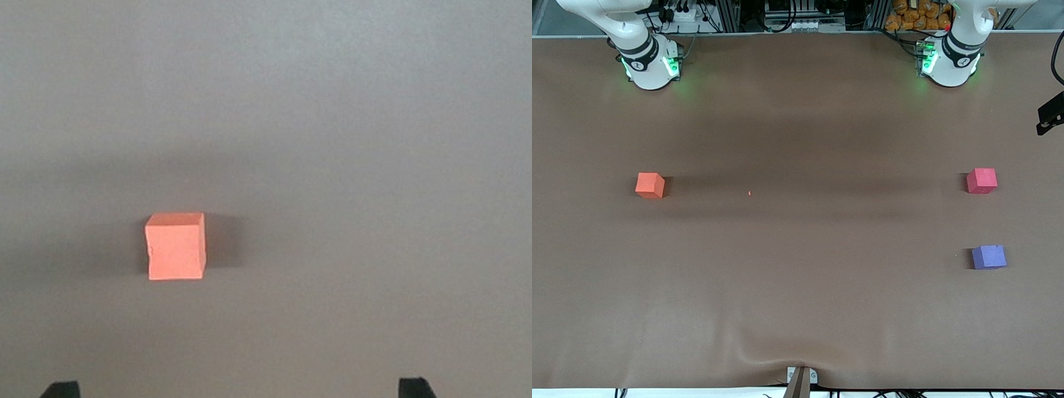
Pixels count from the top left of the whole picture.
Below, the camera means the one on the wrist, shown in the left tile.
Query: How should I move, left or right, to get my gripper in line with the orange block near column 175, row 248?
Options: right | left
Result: left
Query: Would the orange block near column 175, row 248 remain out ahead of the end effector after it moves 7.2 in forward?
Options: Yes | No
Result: Yes
